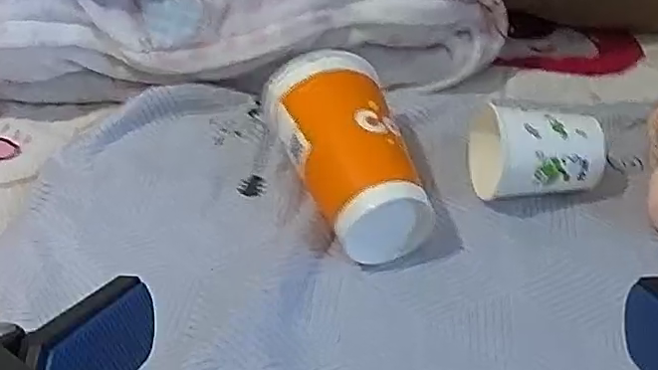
If the small white cup at pixel 537,152 were knocked straight sideways toward the farther of the photo's left and right edges, which edge would it head for, left or right?
(a) left
(b) right
(a) left
A tight bounding box around the orange paper cup at pixel 353,152 must grow to also include the small white cup at pixel 537,152. Which side edge has to be pushed outward, the right or left one?
(a) right
(b) left
(a) right
After spinning the image half a turn, is the pale blue cloth at pixel 453,343 on the left-hand side?
(a) yes
(b) no
(a) yes
